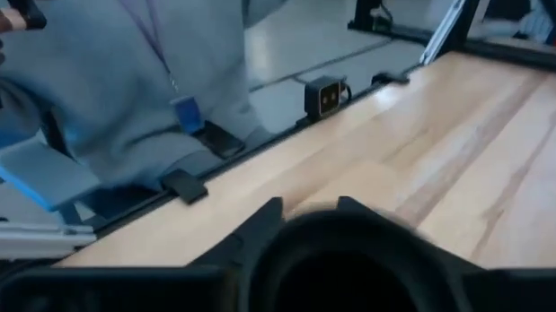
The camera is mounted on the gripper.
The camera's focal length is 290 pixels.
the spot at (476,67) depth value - 564 millimetres
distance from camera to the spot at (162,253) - 250 millimetres
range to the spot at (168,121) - 680 millimetres
